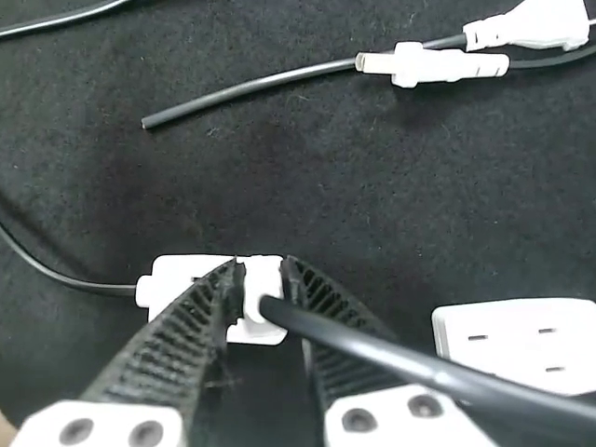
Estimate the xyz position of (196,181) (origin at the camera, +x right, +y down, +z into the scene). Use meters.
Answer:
(-0.038, -0.015, 0.170)

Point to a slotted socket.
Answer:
[517, 345]

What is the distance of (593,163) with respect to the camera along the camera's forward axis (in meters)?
0.152

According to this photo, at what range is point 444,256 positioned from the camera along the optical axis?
0.155 metres

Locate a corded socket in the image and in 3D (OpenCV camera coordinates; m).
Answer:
(178, 277), at (-0.038, 0.020, 0.141)

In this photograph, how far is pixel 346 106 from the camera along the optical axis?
16.5 cm

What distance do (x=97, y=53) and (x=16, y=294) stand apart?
0.106m

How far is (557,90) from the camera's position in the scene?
0.510ft

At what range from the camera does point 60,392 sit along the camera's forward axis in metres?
0.169

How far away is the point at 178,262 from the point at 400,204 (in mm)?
83

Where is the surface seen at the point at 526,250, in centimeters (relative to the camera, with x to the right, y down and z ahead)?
(8.4, 1.2, 15.2)

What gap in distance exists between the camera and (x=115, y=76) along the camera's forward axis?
7.01 inches

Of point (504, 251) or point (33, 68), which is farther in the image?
point (33, 68)

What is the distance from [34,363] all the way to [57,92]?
0.113 metres

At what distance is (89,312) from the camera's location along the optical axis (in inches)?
6.71

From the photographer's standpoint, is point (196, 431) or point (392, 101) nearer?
point (196, 431)

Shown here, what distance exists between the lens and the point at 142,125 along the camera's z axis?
0.569ft

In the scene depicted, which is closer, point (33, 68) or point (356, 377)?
point (356, 377)
